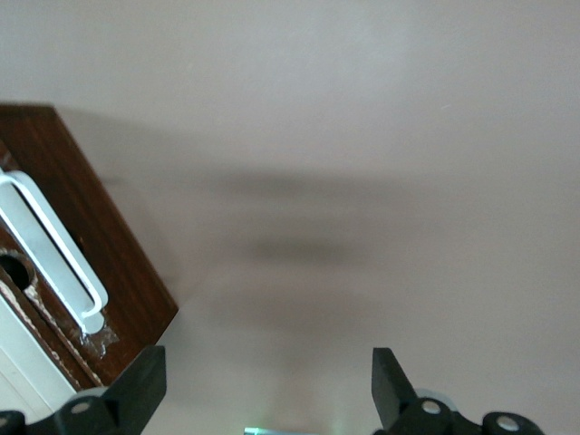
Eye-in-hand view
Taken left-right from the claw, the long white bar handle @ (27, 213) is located 273 mm to the left.
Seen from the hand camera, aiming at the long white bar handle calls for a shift up.
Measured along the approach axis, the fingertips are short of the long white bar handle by 223 mm.
